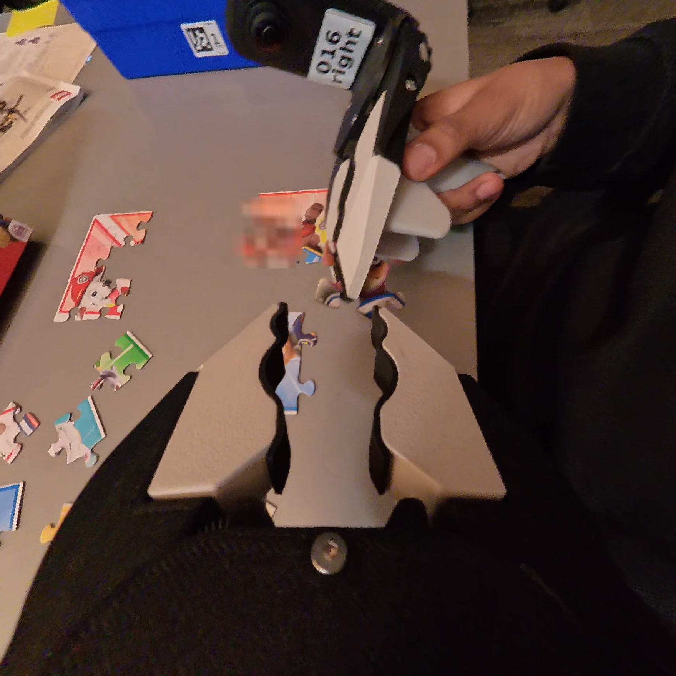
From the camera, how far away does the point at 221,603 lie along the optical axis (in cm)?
4.4

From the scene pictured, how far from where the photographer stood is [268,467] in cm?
6.9

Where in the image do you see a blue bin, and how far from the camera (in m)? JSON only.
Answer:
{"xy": [146, 24], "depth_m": 0.330}

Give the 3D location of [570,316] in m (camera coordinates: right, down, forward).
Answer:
(0.151, -0.015, 0.203)

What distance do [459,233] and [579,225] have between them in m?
0.109

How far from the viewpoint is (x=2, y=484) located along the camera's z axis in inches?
8.92

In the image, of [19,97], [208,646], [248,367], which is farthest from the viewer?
[19,97]

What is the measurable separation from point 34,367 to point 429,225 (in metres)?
0.331

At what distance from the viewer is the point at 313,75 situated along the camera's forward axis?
0.198 meters

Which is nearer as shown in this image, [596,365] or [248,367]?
[248,367]

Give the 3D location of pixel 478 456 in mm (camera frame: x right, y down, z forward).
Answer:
(32, 27, 70)

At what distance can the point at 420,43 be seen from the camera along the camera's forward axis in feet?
0.493

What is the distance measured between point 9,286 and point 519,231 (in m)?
0.502

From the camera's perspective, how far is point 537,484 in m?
0.064

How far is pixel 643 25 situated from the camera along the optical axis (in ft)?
4.108

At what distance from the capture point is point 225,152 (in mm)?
319

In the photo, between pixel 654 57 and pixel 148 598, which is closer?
pixel 148 598

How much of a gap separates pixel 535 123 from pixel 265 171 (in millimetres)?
223

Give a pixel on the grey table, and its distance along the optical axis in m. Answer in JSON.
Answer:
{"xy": [213, 152], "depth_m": 0.321}
